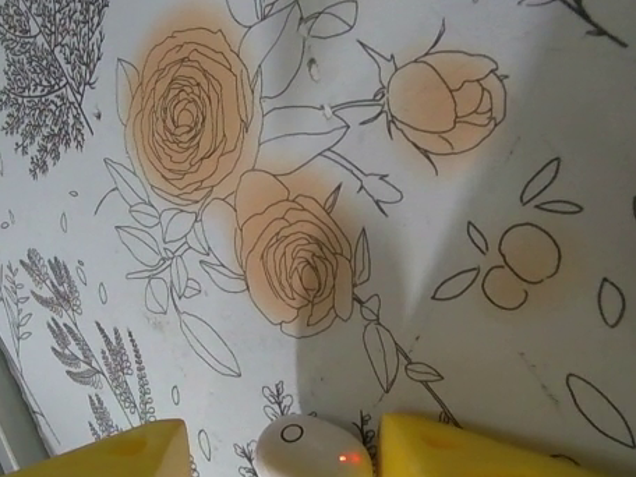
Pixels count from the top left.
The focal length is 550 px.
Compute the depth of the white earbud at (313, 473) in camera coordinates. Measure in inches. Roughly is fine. 4 inches
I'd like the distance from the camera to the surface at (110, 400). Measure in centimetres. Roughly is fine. 14 centimetres
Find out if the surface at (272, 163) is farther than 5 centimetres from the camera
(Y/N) Y
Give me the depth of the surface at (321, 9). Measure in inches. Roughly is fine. 4 inches
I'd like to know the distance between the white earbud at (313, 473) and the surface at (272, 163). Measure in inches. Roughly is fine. 2 inches
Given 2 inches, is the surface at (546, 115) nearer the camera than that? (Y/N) N
